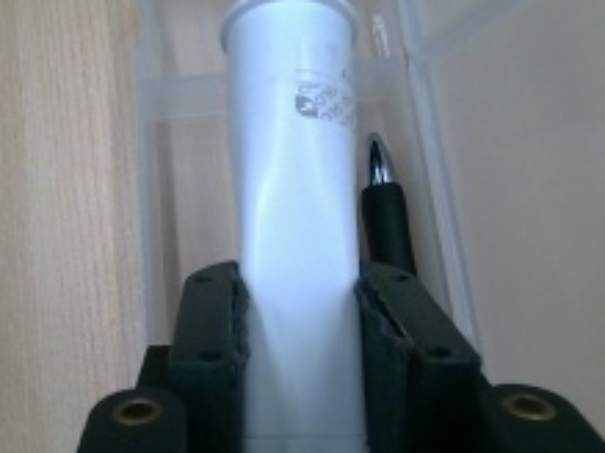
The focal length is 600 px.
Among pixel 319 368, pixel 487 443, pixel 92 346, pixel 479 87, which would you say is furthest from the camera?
pixel 479 87

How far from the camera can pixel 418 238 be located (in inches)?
6.45

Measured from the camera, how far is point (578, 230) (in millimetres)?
169

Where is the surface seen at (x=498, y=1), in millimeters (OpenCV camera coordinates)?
(58, -67, 190)

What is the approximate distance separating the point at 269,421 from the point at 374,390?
16 mm

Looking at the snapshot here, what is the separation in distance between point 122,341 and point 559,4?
16.0 centimetres

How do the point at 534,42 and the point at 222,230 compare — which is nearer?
the point at 222,230

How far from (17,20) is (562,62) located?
160 millimetres

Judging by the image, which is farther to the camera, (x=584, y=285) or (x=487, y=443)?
(x=584, y=285)

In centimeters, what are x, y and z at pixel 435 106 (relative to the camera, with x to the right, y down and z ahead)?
(3.7, -3.4, 17.7)

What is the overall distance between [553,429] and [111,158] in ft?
0.435

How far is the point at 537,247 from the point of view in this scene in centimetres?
16.7

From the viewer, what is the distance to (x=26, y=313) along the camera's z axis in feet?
0.491

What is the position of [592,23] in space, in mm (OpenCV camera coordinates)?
(85, -59, 190)

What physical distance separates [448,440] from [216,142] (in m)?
0.114

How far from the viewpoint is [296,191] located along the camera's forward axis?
9.5 cm

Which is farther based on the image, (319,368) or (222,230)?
(222,230)

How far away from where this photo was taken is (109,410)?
6.7cm

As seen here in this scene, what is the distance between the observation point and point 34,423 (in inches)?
5.57

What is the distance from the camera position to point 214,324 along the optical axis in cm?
8.0

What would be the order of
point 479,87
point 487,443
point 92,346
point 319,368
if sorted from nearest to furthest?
point 487,443
point 319,368
point 92,346
point 479,87

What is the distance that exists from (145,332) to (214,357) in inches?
3.28

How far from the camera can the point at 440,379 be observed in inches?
2.87
